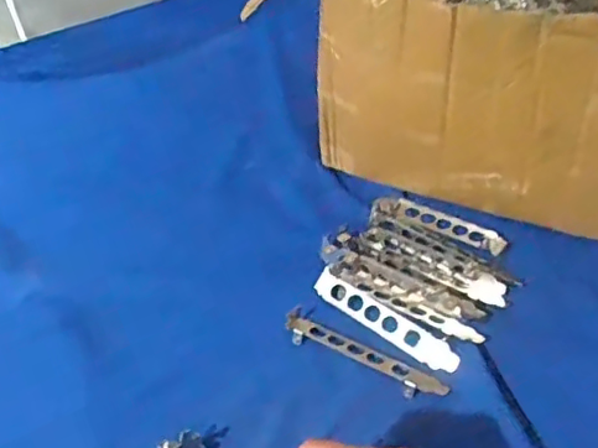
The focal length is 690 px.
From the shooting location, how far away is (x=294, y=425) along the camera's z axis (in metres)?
0.453

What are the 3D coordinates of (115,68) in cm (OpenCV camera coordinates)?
(-20.4, -17.3, 78.0)

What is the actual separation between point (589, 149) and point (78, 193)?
1.424 feet

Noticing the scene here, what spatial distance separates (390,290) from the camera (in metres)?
0.529

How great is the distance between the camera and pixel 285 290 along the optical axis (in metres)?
0.534

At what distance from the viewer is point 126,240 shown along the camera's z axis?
59.4 centimetres

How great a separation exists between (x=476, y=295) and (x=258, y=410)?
18.5 cm

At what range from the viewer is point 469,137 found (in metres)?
0.527

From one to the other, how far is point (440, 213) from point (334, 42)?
16.7cm

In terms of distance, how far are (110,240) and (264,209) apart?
132 millimetres

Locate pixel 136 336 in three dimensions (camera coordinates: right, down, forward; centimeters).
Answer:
(-12.0, 8.3, 51.8)

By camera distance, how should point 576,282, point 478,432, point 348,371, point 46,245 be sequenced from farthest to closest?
point 46,245 > point 576,282 > point 348,371 > point 478,432

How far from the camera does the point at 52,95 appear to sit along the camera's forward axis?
76.4cm

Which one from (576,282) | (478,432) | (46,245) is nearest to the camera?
(478,432)

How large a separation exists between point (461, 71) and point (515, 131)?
0.063 metres

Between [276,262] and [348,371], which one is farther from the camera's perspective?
[276,262]

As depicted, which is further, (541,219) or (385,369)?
(541,219)

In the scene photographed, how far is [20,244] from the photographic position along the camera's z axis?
0.598 m

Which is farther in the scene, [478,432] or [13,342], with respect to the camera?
[13,342]

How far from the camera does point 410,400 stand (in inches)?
17.94

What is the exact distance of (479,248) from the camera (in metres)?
0.545

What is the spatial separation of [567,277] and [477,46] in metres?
0.196

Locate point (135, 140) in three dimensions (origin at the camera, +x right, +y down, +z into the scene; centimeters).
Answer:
(-16.1, -8.2, 68.9)
